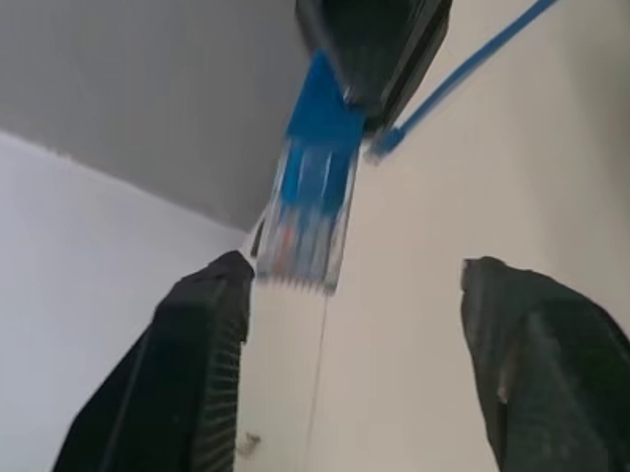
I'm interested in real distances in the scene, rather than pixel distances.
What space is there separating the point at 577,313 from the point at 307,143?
0.169 feet

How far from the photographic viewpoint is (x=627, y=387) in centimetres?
6.5

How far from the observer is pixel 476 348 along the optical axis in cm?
9.4

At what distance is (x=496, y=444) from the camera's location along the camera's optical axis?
8.6 centimetres

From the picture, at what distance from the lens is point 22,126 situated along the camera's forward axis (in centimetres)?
87.2

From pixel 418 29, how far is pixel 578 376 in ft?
0.199

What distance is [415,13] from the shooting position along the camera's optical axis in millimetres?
98

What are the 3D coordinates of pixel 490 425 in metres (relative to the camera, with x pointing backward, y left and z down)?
(-0.088, -0.025, 0.027)

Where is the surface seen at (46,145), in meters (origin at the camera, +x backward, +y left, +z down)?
(-0.902, 0.394, -0.133)

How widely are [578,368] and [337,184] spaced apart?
51 mm

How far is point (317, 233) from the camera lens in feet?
0.342

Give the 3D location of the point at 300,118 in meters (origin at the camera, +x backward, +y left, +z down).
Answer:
(-0.106, 0.003, -0.020)

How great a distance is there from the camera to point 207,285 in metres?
0.086

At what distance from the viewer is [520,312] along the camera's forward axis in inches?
3.02

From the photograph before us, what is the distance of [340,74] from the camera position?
0.337 feet

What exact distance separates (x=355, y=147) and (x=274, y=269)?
0.081 feet
